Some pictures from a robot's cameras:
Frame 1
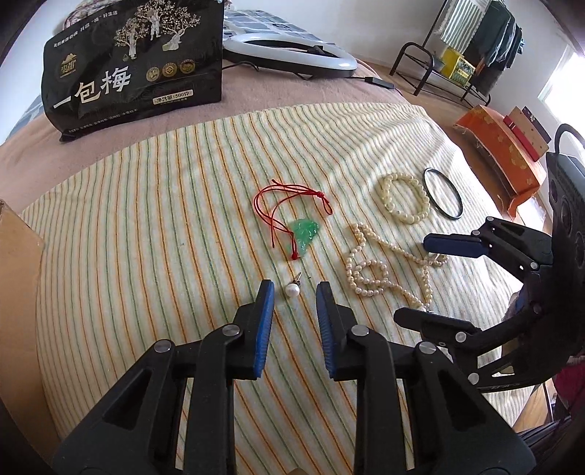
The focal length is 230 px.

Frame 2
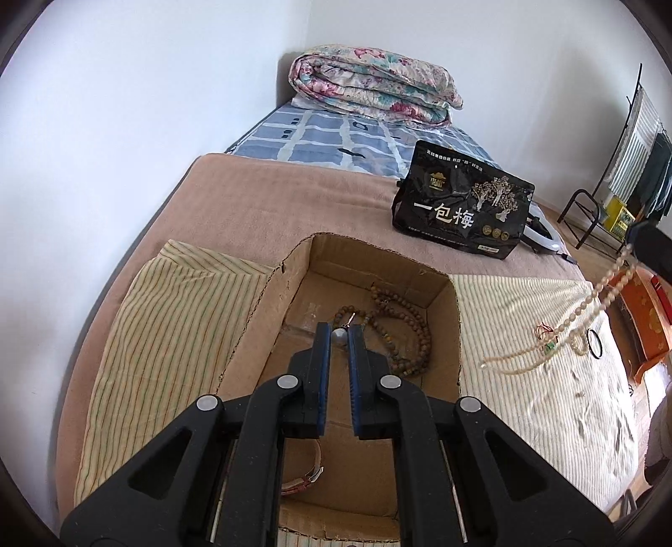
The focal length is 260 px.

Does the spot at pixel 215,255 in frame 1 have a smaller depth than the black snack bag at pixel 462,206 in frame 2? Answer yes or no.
Yes.
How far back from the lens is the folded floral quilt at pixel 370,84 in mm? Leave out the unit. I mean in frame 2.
866
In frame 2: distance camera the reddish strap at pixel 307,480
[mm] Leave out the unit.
144
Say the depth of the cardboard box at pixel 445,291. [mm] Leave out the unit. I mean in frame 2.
266
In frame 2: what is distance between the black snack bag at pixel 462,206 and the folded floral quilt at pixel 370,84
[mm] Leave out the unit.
808
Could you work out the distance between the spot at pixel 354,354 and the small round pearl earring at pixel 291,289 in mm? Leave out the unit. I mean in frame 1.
70
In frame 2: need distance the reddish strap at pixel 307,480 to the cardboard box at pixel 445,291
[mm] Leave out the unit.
229
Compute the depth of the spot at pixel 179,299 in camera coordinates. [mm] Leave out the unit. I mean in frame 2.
251
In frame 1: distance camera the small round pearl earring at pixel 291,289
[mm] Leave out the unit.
134
